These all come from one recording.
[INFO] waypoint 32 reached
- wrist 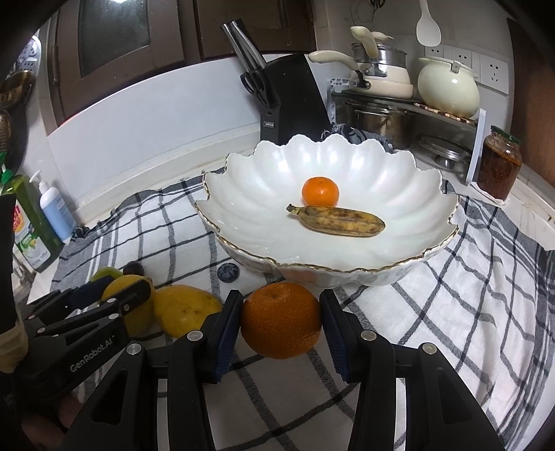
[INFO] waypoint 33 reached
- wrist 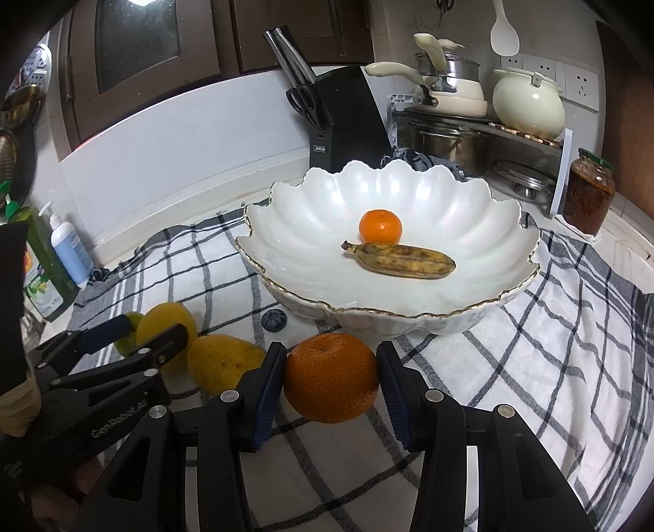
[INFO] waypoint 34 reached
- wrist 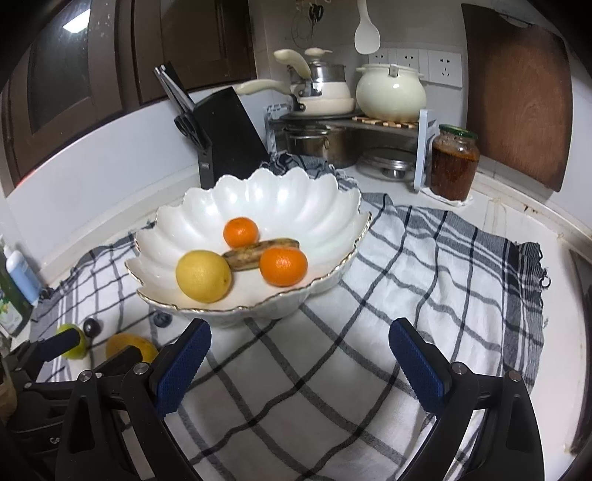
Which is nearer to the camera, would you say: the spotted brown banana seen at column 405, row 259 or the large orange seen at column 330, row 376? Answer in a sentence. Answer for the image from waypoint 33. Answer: The large orange is the nearer one.
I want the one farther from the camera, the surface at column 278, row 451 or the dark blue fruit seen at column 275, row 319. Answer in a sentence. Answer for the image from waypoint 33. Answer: The dark blue fruit seen at column 275, row 319 is further.
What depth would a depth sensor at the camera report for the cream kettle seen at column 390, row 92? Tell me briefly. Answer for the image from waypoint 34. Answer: 0.340 m from the camera.
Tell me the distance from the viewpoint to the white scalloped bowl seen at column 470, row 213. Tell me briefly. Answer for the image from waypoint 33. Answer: Roughly 0.267 m from the viewpoint.
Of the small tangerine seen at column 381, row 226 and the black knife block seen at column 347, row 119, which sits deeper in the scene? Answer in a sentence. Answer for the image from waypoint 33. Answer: The more distant is the black knife block.
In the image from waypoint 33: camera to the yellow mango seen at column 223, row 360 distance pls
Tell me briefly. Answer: Looks like 0.153 m.
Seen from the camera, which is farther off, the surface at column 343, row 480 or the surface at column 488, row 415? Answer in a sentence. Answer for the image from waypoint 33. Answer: I think the surface at column 343, row 480.
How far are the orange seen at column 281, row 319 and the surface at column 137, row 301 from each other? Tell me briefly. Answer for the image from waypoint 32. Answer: About 0.112 m, straight-line.
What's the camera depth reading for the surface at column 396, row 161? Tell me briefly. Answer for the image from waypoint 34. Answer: Depth: 0.403 m.
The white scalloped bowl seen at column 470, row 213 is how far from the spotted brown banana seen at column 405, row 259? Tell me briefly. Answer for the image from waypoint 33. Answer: Approximately 0.133 m.
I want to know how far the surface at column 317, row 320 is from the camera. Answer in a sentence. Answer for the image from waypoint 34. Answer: That's 0.214 m.
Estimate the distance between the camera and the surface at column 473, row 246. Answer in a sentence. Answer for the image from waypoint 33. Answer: I'd say 0.249 m.
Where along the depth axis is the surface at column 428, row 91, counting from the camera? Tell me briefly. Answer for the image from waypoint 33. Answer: Roughly 0.375 m.
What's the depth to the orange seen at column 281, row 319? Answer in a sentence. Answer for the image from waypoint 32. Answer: The camera is 0.098 m from the orange seen at column 281, row 319.
